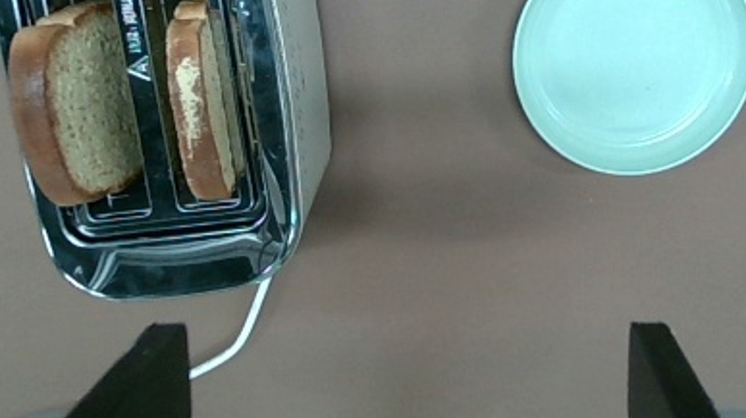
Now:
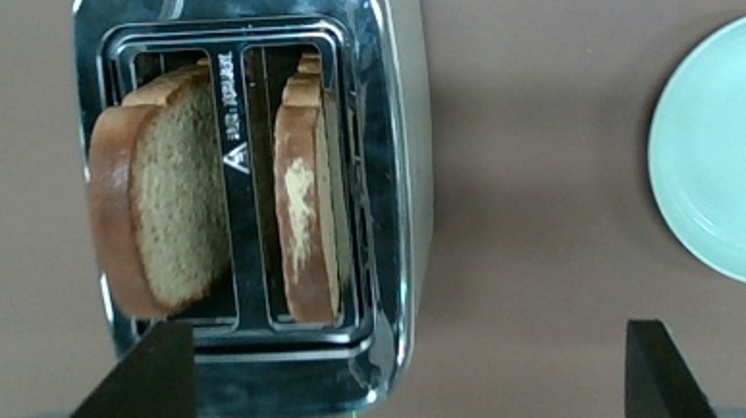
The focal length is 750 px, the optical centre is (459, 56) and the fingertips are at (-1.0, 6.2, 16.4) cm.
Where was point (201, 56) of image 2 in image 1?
out of view
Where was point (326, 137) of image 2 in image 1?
[215, 47]
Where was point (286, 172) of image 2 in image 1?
[176, 69]
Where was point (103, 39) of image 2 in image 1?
out of view
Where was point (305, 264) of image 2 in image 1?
[197, 143]
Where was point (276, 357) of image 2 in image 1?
[186, 239]
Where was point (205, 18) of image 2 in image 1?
out of view
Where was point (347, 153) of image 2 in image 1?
[234, 61]
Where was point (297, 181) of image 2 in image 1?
[186, 75]
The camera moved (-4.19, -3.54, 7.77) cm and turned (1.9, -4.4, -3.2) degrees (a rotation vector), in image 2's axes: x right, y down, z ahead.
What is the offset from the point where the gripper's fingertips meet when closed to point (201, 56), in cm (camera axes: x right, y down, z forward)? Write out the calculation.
Same point in image 1: out of view, so can't triangulate
Depth by eye ≈ 36.3 cm
Right of the camera = (x - centre x) × depth / focal length = (201 - 459) × 36.3 / 750 = -12.5 cm
Down from the camera = (y - centre y) × depth / focal length = (56 - 56) × 36.3 / 750 = 0.0 cm
Offset = (right, down, depth) - fingertips = (-12.5, 0.0, 36.3) - (-1.0, 6.2, 16.4) = (-11.5, -6.2, 19.9) cm
If I closed now, would that point be between the fingertips? no
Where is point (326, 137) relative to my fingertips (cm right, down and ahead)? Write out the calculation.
Same point in image 1: (215, 47)
Lens distortion: small
Without the rotation = (215, 47) rotated by (-1.9, 4.4, 3.2) degrees = (277, 60)
Parallax in y = 60 - 137 = -77 px
Pixels from centre = 60 - 56 = 4 px
Depth = (focal length × move down - pixels from centre × move ahead) / parallax = (750 × (-3.54) - 4 × 7.77) / (-77) = (-2655 - 31.08) / (-77) = -2686.08 / (-77) = 34.9 cm
Right of the camera = (x - centre x) × depth / focal length = (326 - 459) × 34.9 / 750 = -6.2 cm
Down from the camera = (y - centre y) × depth / focal length = (137 - 56) × 34.9 / 750 = 3.8 cm
Offset = (right, down, depth) - fingertips = (-6.2, 3.8, 34.9) - (-1.0, 6.2, 16.4) = (-5.2, -2.4, 18.5) cm
If I closed now, would that point be between the fingertips? no
